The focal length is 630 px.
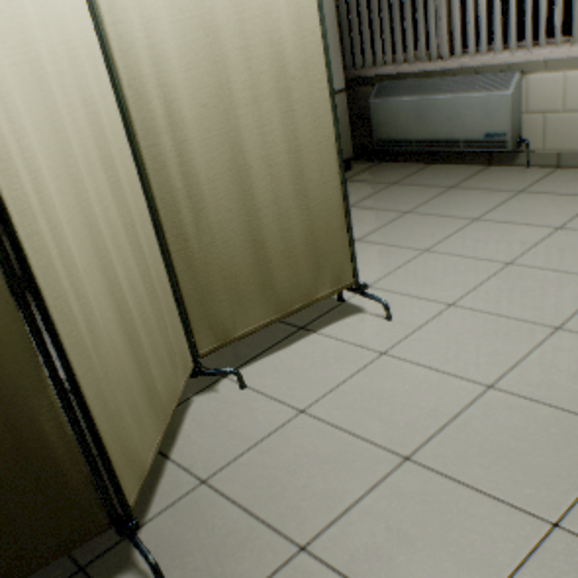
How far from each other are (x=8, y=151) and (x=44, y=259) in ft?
0.86

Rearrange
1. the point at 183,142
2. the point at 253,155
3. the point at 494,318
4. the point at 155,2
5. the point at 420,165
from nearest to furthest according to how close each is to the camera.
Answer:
the point at 155,2
the point at 183,142
the point at 253,155
the point at 494,318
the point at 420,165

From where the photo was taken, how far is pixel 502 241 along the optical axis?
3587 mm

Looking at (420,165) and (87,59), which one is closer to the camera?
(87,59)

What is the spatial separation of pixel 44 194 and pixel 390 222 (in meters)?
2.91

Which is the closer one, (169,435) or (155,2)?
(155,2)

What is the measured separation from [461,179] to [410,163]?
2.39ft

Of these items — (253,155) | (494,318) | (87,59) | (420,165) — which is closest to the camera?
(87,59)

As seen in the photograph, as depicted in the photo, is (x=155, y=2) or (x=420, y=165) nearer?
(x=155, y=2)

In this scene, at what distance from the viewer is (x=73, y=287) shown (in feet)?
5.52

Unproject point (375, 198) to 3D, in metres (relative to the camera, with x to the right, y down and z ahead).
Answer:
(0.60, -0.62, 4.72)

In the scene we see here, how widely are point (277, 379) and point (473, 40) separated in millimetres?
3077

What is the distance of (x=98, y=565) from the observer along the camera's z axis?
6.06 feet

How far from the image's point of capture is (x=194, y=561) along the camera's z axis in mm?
1802

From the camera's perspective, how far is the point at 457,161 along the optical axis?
5079 millimetres

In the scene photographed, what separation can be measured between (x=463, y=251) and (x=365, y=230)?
2.55 feet

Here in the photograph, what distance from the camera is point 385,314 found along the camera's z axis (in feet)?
10.0

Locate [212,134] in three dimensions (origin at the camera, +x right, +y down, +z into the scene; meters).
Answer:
(-0.30, -0.57, 2.47)

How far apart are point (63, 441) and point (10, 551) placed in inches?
13.3

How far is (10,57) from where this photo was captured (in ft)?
5.16

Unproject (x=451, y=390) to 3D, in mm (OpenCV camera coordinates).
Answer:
(607, 397, 2395)

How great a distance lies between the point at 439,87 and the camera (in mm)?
4890

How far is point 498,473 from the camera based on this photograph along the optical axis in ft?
6.41
